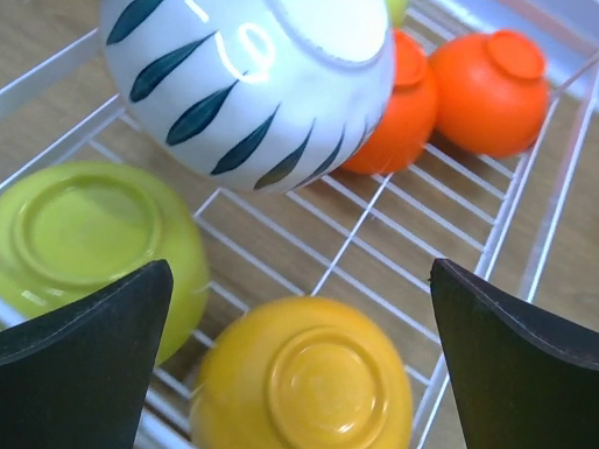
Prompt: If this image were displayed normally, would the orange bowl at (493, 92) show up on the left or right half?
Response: Right

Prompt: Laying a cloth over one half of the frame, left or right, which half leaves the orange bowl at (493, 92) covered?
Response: Right

